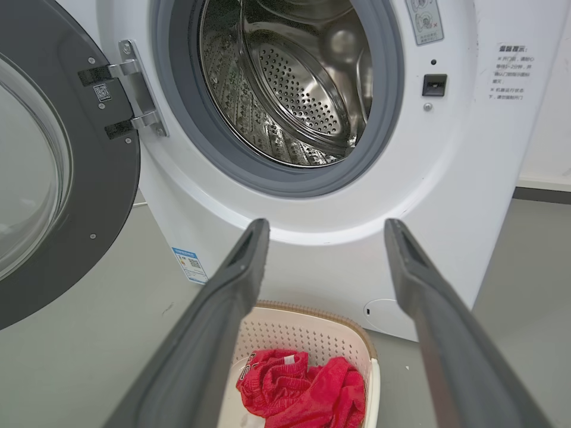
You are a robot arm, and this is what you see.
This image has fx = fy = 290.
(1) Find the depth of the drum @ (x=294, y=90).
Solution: Maybe 746 millimetres.
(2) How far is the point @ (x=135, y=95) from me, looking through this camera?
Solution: Roughly 462 millimetres from the viewpoint.
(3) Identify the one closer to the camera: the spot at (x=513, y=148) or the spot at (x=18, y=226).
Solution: The spot at (x=513, y=148) is nearer.
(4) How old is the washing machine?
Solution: I can't tell the machine's age from the photo.
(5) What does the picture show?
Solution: A gripper's two grey fingers are in front of an open white front-loading washing machine, with a basket holding red fabric on the floor below.
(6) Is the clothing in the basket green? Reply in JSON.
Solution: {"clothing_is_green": false, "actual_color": "red"}
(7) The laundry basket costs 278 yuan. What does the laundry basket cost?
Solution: The laundry basket costs 278 yuan.
